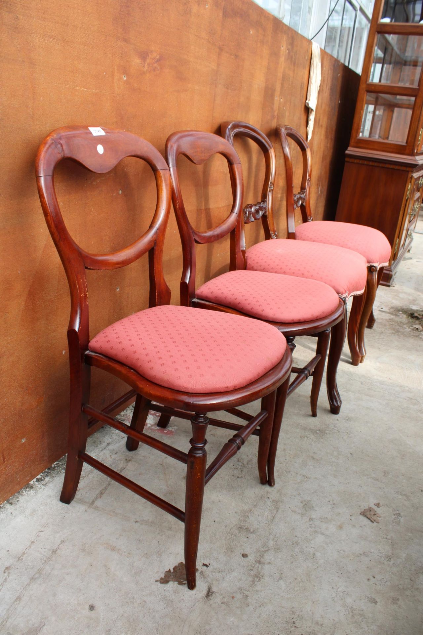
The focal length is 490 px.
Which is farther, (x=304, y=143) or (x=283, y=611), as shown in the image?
(x=304, y=143)

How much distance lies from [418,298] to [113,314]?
2.32 meters

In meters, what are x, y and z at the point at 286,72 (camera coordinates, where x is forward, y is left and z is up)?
(2.30, -0.35, 1.15)

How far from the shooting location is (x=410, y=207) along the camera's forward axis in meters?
3.46

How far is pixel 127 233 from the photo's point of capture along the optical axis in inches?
59.3

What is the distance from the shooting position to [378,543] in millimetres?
1308

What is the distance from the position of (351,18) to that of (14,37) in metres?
3.59

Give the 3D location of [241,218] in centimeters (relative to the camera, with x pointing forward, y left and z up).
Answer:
(175, -11, 35)

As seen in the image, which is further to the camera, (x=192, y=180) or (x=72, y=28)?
(x=192, y=180)

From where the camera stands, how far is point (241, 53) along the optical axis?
6.19 ft

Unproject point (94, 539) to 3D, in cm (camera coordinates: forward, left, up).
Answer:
(123, 29, -56)

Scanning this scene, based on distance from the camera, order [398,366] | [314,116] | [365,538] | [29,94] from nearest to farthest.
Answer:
[29,94], [365,538], [398,366], [314,116]

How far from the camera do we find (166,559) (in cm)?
119

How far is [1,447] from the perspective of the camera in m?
1.26

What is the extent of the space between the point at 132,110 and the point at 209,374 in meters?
0.83

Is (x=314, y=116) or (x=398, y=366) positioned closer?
(x=398, y=366)

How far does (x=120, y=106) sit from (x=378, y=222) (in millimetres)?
2376

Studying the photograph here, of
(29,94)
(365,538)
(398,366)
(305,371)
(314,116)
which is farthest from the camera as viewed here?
(314,116)

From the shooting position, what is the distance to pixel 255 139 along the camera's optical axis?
194 centimetres

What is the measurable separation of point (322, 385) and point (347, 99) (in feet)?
7.72

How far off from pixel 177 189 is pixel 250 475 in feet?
2.91

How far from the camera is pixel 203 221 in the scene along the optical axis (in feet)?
6.27

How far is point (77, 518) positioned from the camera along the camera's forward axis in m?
1.29
